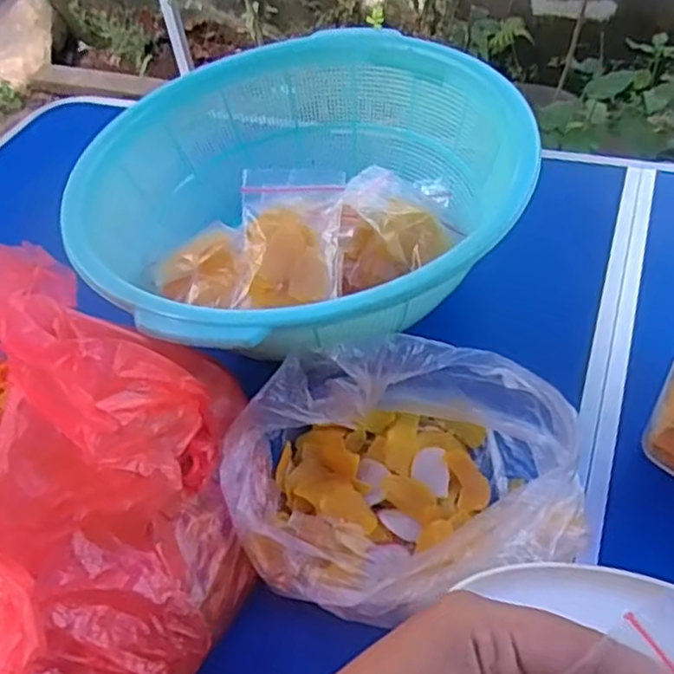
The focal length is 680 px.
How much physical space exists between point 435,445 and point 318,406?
2.76 inches

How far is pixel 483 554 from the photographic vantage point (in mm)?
305

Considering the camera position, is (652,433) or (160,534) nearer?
(160,534)

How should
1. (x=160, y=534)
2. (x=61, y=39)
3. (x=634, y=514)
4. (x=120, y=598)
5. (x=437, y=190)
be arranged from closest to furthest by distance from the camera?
(x=120, y=598) < (x=160, y=534) < (x=634, y=514) < (x=437, y=190) < (x=61, y=39)

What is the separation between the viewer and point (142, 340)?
36.1cm

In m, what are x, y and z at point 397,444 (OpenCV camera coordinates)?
(0.034, 0.061, 0.386)

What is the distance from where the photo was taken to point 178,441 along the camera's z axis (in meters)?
0.325

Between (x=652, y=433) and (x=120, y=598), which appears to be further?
(x=652, y=433)

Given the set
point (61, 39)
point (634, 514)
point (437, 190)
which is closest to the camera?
point (634, 514)

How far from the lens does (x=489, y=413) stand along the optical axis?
37.0 cm

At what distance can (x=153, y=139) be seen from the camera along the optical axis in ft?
1.715

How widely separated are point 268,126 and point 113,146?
0.134m

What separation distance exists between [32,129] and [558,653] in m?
0.696

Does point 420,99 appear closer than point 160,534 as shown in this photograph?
No

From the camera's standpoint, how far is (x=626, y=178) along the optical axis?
536mm

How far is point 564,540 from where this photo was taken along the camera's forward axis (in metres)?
0.314

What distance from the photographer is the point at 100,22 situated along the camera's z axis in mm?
2191

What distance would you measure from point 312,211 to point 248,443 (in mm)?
139

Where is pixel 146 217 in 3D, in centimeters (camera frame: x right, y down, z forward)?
(-14.0, -8.8, 50.4)

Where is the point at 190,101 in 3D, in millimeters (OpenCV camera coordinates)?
(-115, -185, 537)

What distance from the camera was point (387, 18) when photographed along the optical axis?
1864mm

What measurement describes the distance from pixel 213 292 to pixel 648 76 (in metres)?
1.013

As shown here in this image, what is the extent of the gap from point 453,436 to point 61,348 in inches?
8.88
